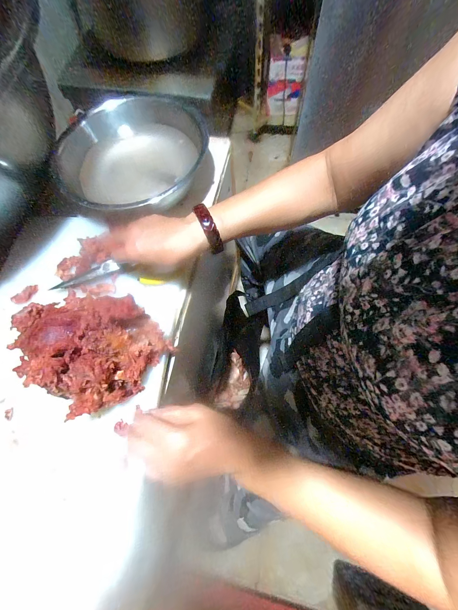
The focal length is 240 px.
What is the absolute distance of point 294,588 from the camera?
2.679ft

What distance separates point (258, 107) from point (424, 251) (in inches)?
58.85

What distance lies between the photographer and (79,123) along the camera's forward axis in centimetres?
44.3

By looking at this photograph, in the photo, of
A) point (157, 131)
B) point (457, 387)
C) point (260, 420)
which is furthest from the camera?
point (157, 131)

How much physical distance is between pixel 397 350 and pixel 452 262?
0.072 meters

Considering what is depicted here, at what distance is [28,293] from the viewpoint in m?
0.406

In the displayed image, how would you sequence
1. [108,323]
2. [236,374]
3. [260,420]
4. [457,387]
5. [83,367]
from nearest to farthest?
[457,387]
[83,367]
[108,323]
[260,420]
[236,374]

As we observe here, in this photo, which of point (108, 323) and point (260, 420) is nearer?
point (108, 323)

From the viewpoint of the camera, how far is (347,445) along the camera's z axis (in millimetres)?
346

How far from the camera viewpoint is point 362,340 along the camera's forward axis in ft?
0.722

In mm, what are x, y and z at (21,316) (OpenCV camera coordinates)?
(-279, 16, 327)

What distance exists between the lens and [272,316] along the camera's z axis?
52.9cm

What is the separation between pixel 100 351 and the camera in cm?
32.0

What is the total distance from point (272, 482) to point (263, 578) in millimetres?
964

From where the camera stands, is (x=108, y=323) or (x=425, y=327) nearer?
(x=425, y=327)

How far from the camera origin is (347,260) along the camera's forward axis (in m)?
0.252

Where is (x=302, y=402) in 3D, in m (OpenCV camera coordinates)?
(0.124, 0.165, 0.411)

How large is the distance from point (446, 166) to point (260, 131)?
1.488 meters

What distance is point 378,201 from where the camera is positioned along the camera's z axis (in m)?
0.227

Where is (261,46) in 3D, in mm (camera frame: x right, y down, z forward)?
(135, -1061, 998)

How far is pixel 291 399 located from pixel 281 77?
1.440 metres

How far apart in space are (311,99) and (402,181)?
925 millimetres

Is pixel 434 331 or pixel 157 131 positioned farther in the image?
pixel 157 131
